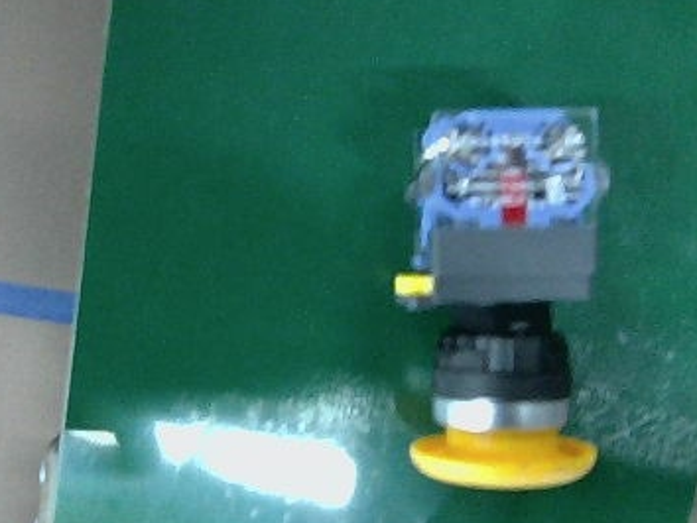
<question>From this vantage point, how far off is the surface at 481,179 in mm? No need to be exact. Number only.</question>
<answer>194</answer>
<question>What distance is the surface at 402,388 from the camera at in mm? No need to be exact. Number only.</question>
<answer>206</answer>
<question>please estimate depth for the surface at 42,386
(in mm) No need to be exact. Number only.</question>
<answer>276</answer>
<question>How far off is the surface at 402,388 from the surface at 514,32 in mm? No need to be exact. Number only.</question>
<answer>82</answer>
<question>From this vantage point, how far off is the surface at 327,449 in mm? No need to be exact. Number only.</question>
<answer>207</answer>
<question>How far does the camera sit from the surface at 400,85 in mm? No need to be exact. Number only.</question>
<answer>200</answer>
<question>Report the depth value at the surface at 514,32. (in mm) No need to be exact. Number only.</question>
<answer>200</answer>
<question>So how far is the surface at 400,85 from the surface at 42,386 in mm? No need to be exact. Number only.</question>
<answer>151</answer>
